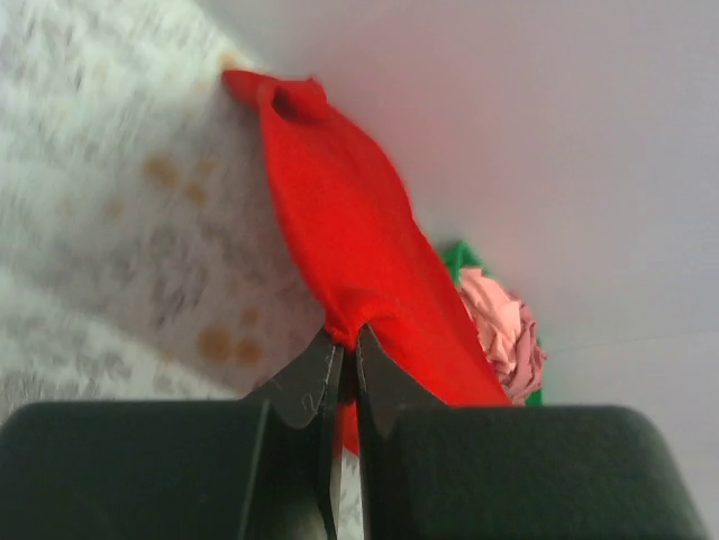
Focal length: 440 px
Which of the spot at pixel (379, 143) and the spot at pixel (139, 318) is the camera farther from?

spot at pixel (379, 143)

